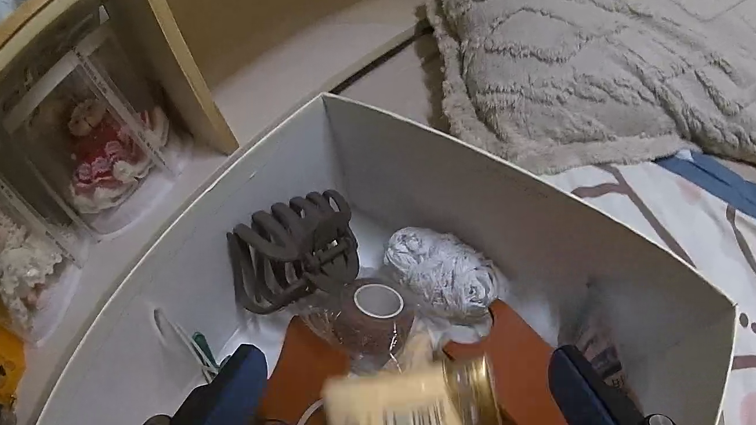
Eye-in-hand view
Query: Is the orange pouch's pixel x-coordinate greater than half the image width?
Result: Yes.
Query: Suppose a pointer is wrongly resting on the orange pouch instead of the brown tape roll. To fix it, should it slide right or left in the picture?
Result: Left.
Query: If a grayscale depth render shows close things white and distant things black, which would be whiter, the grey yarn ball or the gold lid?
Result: The gold lid.
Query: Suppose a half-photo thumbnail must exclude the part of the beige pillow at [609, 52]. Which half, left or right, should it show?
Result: Left.
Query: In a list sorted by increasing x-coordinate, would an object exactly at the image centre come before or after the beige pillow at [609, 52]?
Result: Before.
